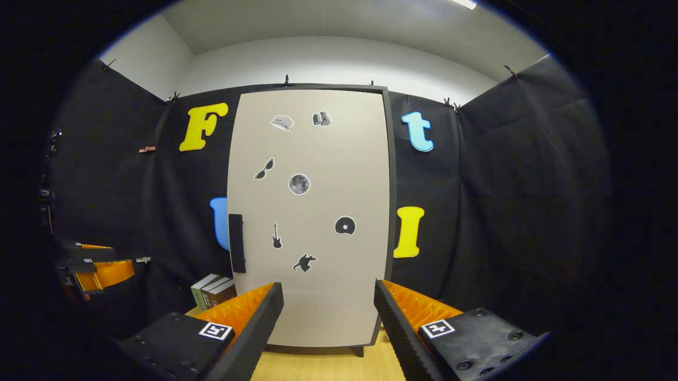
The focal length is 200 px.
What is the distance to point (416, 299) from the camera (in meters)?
0.099

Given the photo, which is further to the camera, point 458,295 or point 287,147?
point 458,295

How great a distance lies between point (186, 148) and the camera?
77.6cm

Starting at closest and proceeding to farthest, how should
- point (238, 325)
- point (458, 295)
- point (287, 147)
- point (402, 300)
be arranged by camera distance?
point (238, 325)
point (402, 300)
point (287, 147)
point (458, 295)

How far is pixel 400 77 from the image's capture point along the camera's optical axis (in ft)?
4.034

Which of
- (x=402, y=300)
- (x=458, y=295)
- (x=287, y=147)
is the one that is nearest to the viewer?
(x=402, y=300)

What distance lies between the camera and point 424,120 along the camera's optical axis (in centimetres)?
101.5

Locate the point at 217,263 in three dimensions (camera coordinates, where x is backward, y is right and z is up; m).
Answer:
(-0.804, -0.637, -0.439)

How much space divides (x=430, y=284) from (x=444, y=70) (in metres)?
1.970

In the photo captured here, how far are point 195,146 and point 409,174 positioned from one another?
121.5 cm

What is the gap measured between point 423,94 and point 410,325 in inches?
63.35

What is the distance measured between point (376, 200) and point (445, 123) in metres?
0.949

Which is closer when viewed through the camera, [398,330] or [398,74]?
[398,330]

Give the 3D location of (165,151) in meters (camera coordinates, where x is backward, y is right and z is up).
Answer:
(-0.713, -0.936, 0.255)

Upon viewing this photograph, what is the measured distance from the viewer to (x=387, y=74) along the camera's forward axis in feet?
3.993

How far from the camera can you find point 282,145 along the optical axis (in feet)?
1.297

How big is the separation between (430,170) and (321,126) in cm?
85.7

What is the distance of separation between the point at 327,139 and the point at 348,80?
110.0cm

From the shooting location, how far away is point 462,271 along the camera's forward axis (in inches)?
30.70

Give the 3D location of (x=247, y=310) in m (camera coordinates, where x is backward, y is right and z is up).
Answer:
(-0.088, -0.056, -0.084)

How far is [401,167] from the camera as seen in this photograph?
3.528 ft

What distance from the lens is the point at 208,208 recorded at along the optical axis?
0.811 m

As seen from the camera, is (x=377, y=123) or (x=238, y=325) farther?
(x=377, y=123)
